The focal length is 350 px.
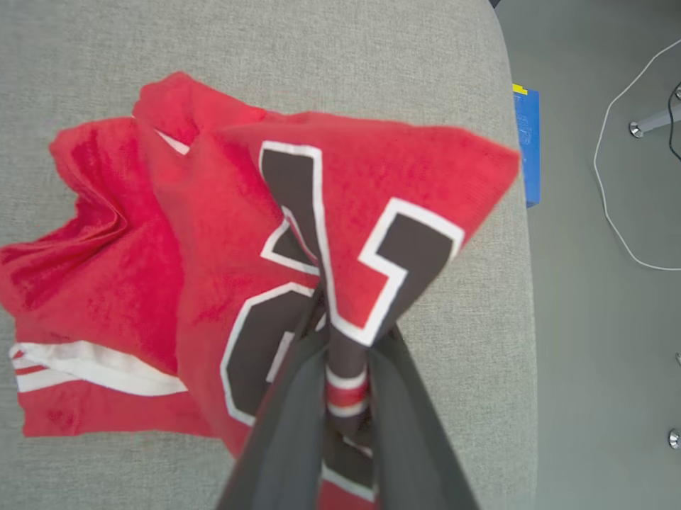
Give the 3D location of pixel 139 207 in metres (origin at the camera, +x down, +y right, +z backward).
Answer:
(-0.023, -0.099, -0.168)

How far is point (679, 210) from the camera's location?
970mm

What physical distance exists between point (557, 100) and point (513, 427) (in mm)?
1036

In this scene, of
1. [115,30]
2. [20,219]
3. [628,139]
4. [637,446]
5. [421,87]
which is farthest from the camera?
[628,139]

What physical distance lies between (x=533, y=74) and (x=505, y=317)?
3.246 feet

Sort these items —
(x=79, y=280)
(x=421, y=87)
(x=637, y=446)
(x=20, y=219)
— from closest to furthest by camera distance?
(x=79, y=280)
(x=20, y=219)
(x=421, y=87)
(x=637, y=446)

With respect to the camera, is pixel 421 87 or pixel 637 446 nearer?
pixel 421 87

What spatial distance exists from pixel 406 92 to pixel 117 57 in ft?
0.628

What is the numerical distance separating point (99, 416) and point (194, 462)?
0.056 m

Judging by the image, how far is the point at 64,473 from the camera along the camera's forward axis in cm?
17.5

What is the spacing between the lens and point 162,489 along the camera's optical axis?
0.184 m

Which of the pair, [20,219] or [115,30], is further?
[115,30]

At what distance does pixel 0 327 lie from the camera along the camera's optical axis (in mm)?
171

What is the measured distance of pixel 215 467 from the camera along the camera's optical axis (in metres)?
0.191

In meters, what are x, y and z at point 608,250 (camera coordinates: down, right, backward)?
(-0.011, 0.699, -0.909)

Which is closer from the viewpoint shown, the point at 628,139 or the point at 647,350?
the point at 647,350

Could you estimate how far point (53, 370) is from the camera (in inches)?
6.36

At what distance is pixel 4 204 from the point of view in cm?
17.8

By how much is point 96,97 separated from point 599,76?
51.53 inches

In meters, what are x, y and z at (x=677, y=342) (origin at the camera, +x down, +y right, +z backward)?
(0.229, 0.881, -0.895)

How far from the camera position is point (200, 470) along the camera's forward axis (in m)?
0.189

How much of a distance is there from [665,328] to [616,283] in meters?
0.182

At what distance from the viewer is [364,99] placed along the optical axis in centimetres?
24.3
